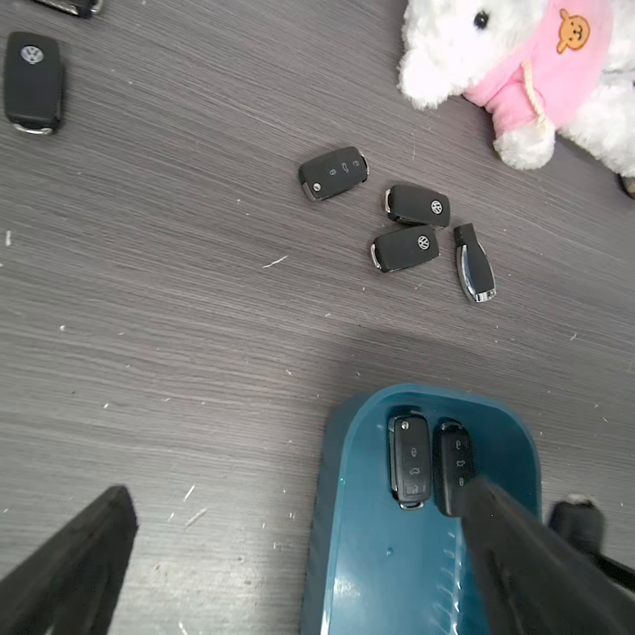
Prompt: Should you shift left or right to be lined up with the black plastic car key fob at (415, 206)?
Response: Relative to my fingers, the black plastic car key fob at (415, 206) is on my right.

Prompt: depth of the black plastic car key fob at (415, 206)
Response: The black plastic car key fob at (415, 206) lies at roughly 33.8 cm from the camera.

